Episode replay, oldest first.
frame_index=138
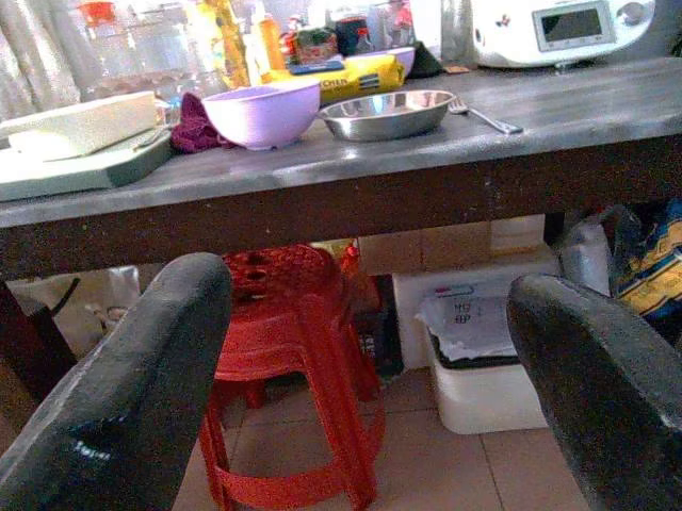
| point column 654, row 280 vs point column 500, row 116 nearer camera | Point column 500, row 116. |
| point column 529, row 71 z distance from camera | 729 millimeters. |
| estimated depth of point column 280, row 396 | 1080 millimeters. |
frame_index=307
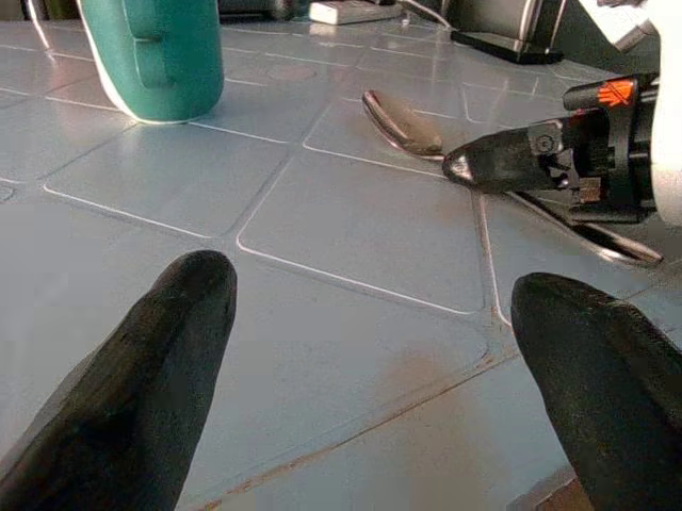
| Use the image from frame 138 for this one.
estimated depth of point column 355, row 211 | 447 millimeters. |
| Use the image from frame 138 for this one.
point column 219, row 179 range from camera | 417 millimeters. |
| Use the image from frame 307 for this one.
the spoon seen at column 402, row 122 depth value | 266 millimeters. |
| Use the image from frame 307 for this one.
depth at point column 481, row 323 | 149 millimeters. |
